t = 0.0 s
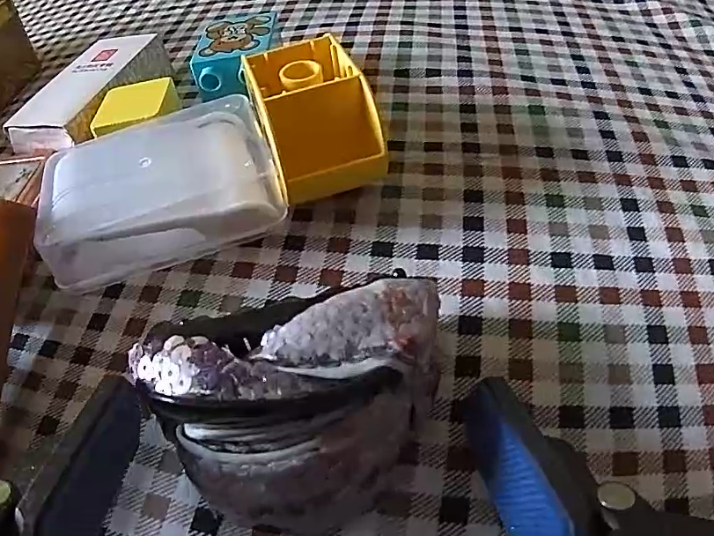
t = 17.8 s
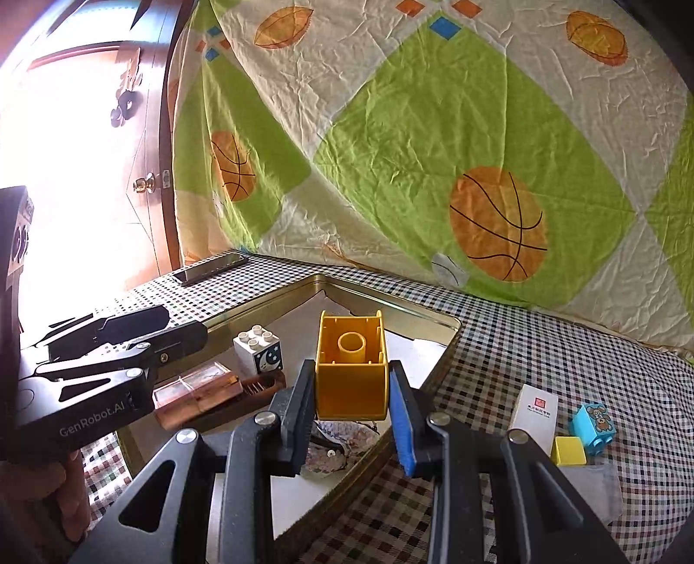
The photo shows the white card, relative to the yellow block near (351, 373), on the right.
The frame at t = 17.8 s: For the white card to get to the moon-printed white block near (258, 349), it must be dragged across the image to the left.
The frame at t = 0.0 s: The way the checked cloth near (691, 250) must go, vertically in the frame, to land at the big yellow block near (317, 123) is up.
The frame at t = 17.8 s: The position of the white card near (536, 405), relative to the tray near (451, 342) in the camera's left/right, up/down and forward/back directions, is 0.07 m to the right, 0.05 m down and 0.04 m back.
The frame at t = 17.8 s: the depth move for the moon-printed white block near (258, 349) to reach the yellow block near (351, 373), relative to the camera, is closer
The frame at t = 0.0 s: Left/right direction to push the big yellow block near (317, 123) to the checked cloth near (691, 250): right.
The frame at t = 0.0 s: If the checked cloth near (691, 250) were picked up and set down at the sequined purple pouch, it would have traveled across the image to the left.
